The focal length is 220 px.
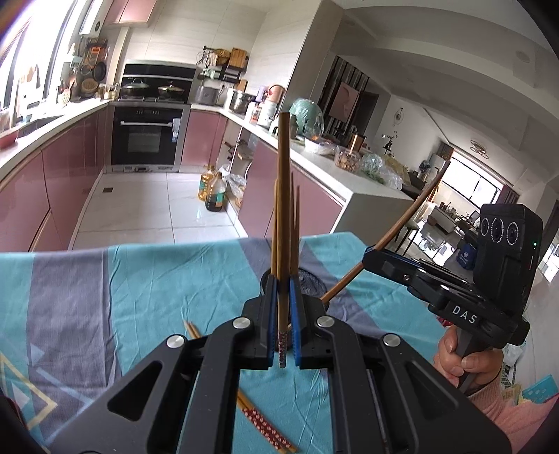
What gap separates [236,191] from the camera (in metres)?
1.68

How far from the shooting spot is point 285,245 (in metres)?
0.12

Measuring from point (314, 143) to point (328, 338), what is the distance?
1.13 meters

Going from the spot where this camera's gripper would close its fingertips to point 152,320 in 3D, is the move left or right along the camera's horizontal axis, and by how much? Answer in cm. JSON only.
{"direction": "left", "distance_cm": 17.8}

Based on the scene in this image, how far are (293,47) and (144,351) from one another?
7.095 ft

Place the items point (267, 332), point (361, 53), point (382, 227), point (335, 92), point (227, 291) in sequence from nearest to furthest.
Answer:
point (267, 332)
point (227, 291)
point (382, 227)
point (361, 53)
point (335, 92)

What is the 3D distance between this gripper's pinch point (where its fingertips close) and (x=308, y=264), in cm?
32.9

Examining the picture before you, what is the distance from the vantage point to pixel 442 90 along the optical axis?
6.932 feet

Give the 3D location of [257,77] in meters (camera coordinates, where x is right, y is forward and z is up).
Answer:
(-0.269, 1.998, 1.675)

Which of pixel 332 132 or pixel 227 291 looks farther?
pixel 332 132

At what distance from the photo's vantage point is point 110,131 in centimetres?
149.5

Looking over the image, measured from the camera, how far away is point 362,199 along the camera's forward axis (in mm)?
781

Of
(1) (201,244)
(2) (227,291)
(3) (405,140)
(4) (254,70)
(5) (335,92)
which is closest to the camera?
(2) (227,291)

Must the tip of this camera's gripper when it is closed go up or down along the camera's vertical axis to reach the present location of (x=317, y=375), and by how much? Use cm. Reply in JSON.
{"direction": "down", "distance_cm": 17.7}

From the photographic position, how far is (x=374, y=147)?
168.86 inches

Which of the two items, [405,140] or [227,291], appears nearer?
[227,291]

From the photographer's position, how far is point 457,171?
4.60m

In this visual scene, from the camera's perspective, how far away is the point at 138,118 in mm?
1601

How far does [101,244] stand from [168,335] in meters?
1.36

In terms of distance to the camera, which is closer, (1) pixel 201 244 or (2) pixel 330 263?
(1) pixel 201 244

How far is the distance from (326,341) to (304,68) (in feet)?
6.59

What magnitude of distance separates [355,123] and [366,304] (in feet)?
14.11

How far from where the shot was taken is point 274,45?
5.512 ft

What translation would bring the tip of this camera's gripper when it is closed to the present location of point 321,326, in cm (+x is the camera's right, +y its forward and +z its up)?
(1.6, -5.5, -0.5)

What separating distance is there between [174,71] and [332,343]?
277.8cm

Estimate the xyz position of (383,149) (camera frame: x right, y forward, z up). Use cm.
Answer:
(234.8, 434.3, 175.6)

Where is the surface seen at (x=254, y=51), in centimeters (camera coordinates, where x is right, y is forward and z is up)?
(-33.4, 205.3, 221.7)
